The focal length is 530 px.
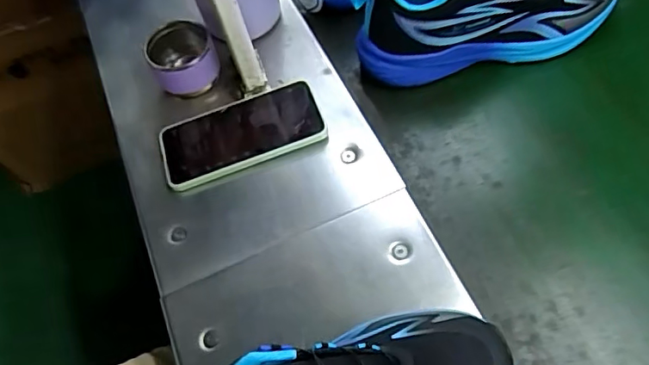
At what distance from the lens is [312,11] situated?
0.641 metres

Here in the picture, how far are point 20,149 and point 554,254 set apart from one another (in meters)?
1.202

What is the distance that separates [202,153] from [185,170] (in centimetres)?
2.3

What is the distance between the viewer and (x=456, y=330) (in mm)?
366

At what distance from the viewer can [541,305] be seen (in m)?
0.436

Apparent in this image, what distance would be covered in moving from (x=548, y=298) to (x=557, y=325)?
2.3 cm

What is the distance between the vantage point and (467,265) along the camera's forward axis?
0.463m

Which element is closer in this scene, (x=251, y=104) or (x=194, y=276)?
(x=194, y=276)

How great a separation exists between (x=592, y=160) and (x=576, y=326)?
0.165 m

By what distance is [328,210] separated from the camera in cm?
48.3

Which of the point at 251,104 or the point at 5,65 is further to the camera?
the point at 5,65

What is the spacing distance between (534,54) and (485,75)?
0.053 meters

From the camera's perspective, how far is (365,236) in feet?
1.532

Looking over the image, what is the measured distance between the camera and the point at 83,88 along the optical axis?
3.622ft

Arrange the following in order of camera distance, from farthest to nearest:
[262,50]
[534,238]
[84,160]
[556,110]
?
[84,160] → [262,50] → [556,110] → [534,238]

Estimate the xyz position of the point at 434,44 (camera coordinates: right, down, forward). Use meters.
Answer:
(0.109, -0.137, 0.526)

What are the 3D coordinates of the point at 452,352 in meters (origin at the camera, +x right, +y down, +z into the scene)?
(0.086, 0.114, 0.356)

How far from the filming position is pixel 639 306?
42.8cm

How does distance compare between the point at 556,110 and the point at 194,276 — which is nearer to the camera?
the point at 194,276

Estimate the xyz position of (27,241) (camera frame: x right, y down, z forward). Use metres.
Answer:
(-0.756, 0.150, 1.347)

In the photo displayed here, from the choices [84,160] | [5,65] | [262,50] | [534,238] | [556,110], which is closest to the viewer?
[534,238]

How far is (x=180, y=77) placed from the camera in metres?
0.536

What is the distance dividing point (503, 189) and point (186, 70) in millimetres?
329
